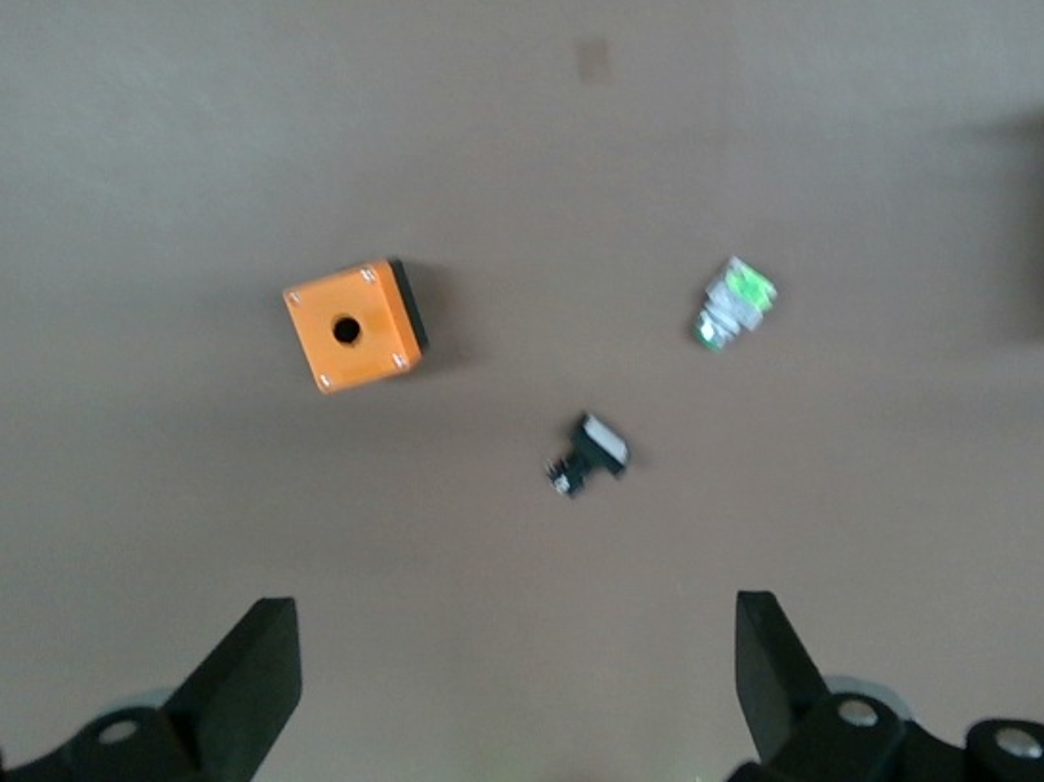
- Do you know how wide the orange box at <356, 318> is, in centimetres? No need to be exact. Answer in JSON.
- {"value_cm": 9}
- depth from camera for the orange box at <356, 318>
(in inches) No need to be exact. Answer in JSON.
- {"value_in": 21}
